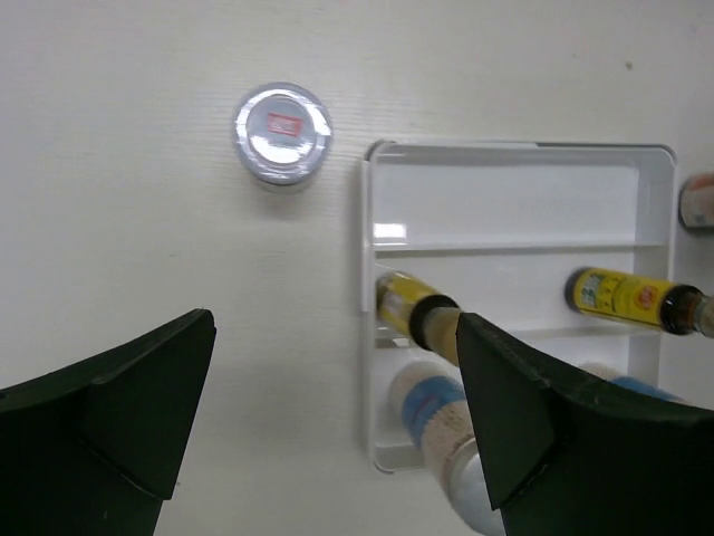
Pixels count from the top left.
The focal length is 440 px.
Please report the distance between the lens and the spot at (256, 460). Close to 38.4 centimetres.
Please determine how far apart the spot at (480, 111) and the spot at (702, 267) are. I'd say 27.3 centimetres.
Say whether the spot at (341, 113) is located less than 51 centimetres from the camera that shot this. Yes
